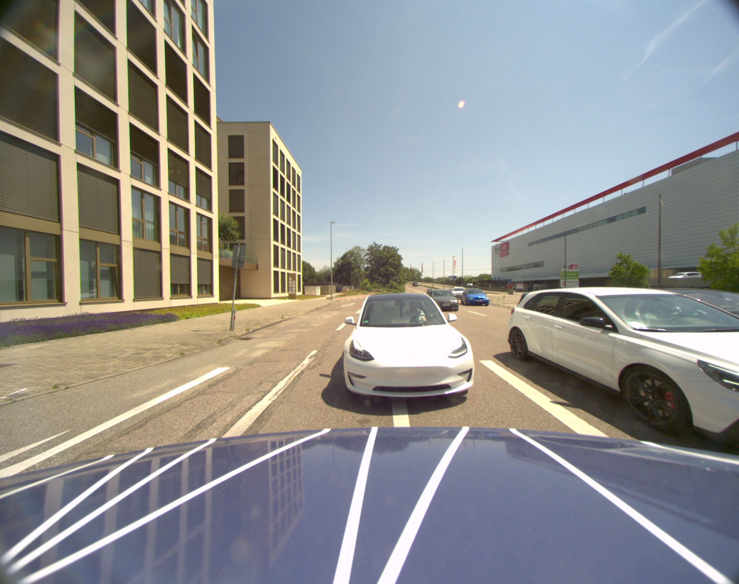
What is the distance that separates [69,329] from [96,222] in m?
6.96

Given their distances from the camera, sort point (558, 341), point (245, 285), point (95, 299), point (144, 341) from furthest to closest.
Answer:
point (245, 285)
point (95, 299)
point (144, 341)
point (558, 341)

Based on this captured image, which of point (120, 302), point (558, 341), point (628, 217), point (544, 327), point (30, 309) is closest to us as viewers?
point (558, 341)

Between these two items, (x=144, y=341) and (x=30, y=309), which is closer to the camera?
(x=144, y=341)

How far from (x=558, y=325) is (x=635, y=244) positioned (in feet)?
310

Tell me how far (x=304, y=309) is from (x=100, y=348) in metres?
14.2

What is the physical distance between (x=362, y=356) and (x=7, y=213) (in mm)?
15838

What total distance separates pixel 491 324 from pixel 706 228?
77821 millimetres

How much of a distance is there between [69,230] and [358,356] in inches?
646

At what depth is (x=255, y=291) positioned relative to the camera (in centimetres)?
3556

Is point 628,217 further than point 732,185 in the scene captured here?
Yes

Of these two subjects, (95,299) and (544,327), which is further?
(95,299)

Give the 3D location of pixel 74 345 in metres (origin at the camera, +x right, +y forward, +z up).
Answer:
(-9.13, 8.55, -1.65)

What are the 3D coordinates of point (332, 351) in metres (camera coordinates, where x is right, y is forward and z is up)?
(-1.01, 7.47, -1.63)

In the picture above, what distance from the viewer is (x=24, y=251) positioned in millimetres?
12467

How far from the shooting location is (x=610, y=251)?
77.5 m

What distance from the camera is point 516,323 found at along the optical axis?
5.38m

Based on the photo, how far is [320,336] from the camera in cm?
1005

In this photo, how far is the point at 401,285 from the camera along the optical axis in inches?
2997

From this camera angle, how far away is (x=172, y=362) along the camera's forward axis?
23.3 ft

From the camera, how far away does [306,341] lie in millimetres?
9107

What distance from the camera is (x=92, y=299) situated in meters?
13.9

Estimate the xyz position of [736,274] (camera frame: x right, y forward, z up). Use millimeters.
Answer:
(33985, 24196, 1565)
